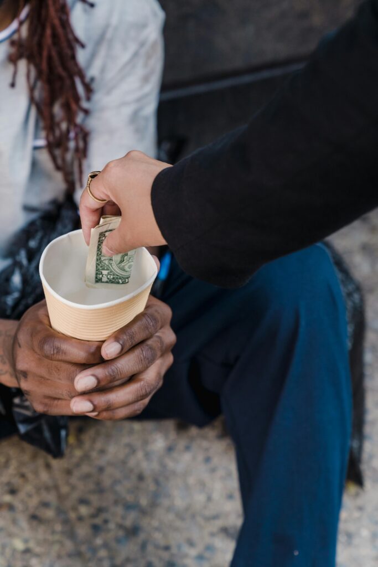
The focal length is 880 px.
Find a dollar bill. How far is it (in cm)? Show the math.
Location: (105, 263)
Edge pixels: (104, 216), (108, 287)
Apparent span = √((108 - 104)² + (287 - 216)²) = 71 px
Real span ≈ 5.7 cm
Distance from the camera = focal length · real span / apparent span = 880 · 5.7 / 71 = 70.6 cm
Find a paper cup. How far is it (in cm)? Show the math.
Location: (86, 300)
Edge pixels: (40, 274), (144, 307)
Apparent span = √((144 - 40)² + (307 - 274)²) = 109 px
Real span ≈ 8.9 cm
Distance from the camera = focal length · real span / apparent span = 880 · 8.9 / 109 = 71.9 cm
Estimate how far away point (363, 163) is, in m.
0.567
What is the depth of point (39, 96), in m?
0.903
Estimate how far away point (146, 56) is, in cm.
96.0
